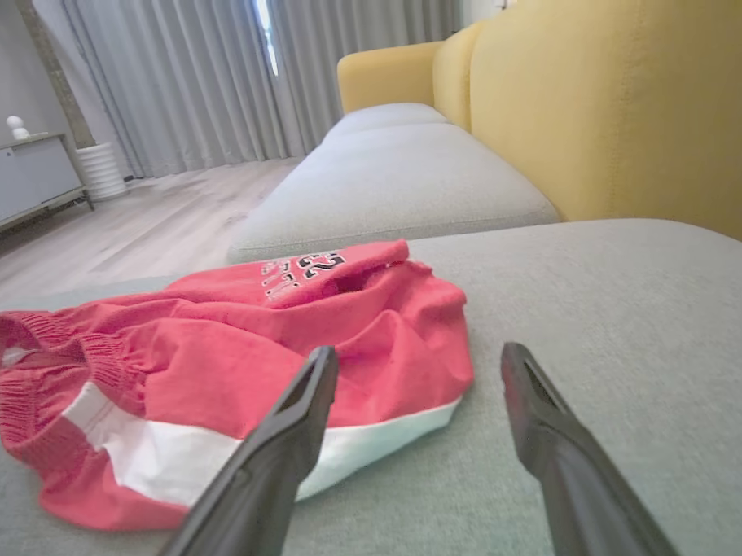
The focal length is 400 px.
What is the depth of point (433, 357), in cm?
21.4
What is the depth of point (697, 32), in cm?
45.7
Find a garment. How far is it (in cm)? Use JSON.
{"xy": [132, 381], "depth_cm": 22.7}
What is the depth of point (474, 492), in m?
0.180
